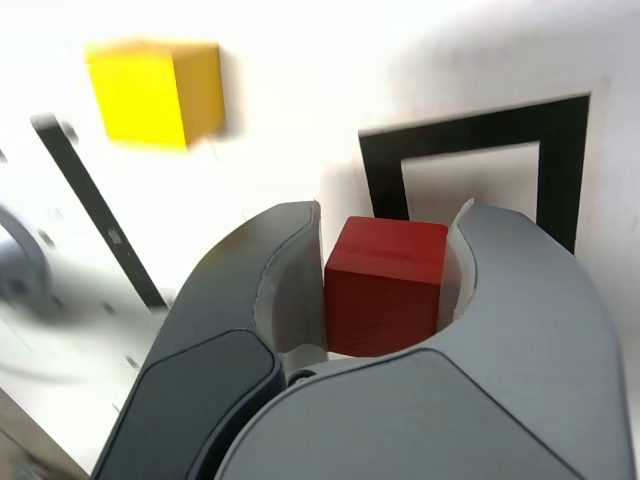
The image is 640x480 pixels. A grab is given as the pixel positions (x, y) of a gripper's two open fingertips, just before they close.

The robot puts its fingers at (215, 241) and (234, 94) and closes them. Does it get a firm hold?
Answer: No

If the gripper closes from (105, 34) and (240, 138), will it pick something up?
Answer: Yes

